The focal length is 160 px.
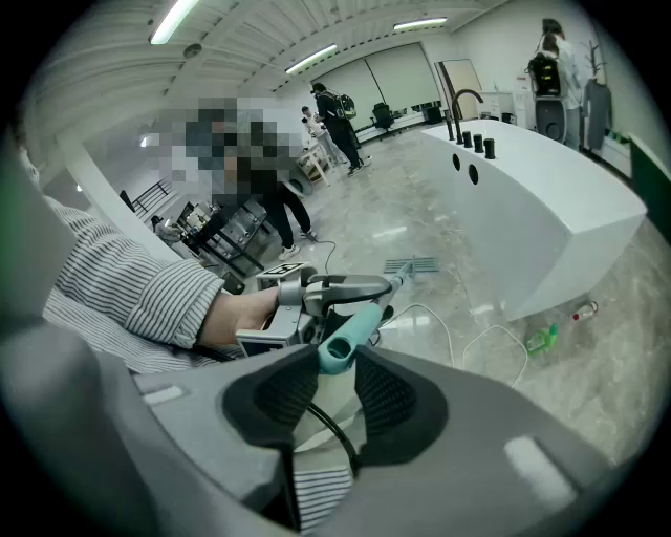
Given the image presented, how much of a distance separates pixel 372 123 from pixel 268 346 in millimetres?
5972

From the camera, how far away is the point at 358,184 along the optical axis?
2259 mm

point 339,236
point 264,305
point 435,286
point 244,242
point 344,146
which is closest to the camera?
point 264,305

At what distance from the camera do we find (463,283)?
751 millimetres

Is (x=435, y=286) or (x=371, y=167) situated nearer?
(x=435, y=286)

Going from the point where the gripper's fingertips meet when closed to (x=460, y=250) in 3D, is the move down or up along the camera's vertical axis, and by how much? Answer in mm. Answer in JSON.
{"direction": "up", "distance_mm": 170}

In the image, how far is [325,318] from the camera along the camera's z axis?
23.7 cm

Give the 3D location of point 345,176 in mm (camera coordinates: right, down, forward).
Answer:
(160, -1750, 2778)

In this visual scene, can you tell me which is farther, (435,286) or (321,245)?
(321,245)

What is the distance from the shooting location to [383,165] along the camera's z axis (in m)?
2.357

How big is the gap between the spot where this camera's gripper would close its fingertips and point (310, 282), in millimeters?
134

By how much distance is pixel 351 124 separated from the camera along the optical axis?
3932 millimetres

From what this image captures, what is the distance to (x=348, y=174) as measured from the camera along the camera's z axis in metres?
2.689

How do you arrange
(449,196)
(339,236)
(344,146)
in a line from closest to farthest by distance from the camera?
(449,196) → (339,236) → (344,146)

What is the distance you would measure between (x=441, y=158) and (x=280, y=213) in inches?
57.88

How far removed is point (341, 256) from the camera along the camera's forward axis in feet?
4.538

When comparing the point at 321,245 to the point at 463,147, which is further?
the point at 321,245

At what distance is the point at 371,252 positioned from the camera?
1244 mm

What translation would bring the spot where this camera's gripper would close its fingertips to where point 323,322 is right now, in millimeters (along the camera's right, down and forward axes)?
(-14, 30, 128)

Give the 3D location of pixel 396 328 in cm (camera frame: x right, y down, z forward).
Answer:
(32.3, 32.9, 79.7)

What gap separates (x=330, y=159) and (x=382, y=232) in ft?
11.887

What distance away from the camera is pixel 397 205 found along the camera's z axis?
1472 mm

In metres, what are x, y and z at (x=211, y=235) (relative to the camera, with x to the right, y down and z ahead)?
(-1.471, -0.383, 1.547)

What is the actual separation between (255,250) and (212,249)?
0.733 meters

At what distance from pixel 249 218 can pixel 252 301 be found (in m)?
2.353

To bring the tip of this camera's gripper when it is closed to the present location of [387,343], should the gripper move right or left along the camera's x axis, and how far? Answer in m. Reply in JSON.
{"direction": "right", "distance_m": 0.273}

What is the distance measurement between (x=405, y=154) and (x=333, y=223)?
1.995 metres
